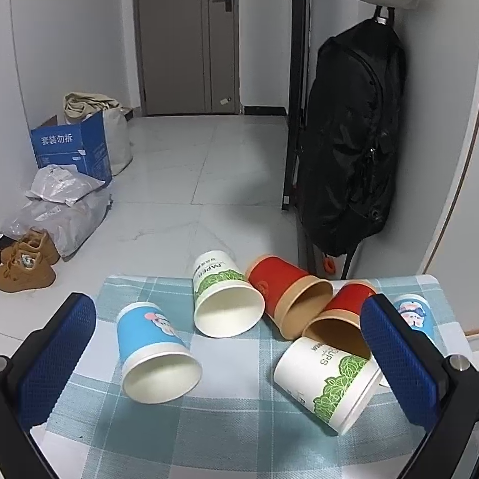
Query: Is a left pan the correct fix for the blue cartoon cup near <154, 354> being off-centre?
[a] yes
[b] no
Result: a
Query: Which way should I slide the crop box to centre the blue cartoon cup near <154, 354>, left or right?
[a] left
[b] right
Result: a
